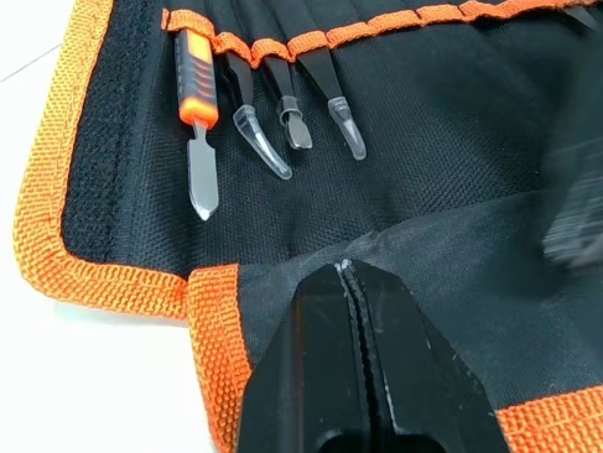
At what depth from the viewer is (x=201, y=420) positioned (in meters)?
0.088

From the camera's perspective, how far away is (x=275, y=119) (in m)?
0.145

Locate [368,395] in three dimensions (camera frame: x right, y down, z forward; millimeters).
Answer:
(9, 22, 63)

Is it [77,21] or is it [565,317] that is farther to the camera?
[77,21]

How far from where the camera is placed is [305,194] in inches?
4.78

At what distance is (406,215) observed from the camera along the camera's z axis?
0.366ft

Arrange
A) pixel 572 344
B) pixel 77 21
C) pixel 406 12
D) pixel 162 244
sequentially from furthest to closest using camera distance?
pixel 406 12, pixel 77 21, pixel 162 244, pixel 572 344

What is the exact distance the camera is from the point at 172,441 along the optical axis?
0.282 feet

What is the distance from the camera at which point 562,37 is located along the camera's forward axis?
6.16 inches

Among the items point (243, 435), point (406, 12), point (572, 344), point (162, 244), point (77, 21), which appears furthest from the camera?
point (406, 12)

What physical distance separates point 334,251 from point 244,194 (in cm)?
3.1

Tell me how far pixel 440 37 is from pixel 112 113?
0.353 ft

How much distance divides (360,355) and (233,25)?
136mm

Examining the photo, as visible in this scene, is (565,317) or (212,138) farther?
(212,138)

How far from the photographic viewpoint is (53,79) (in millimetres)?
123

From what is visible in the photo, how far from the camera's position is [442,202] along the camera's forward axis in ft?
0.367

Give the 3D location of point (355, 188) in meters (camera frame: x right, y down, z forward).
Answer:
(0.013, -0.009, 0.120)

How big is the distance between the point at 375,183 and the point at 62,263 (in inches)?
2.85

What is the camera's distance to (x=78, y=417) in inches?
3.57

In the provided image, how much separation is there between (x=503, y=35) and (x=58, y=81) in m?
0.136

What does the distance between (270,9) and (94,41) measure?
0.254 feet

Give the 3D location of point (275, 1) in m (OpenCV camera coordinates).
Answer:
(-0.010, -0.087, 0.189)

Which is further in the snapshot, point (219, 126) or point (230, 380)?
point (219, 126)
